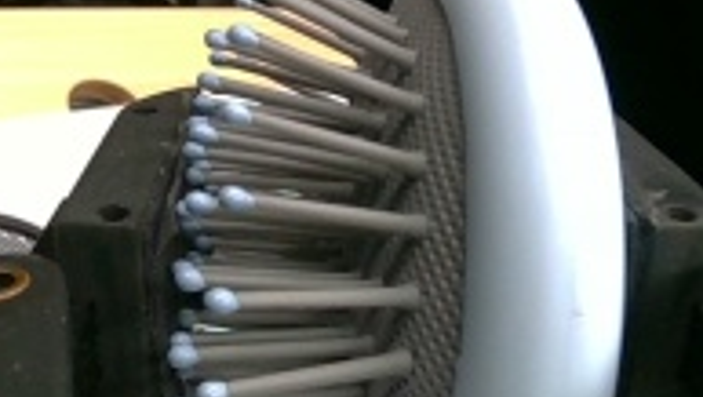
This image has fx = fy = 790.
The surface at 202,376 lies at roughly 9 centimetres from the camera.
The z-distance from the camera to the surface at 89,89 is 47 centimetres.
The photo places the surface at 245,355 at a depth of 9 centimetres.
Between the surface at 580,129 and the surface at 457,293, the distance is 2 centimetres.
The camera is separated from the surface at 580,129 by 8 centimetres.
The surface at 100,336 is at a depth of 8 centimetres.
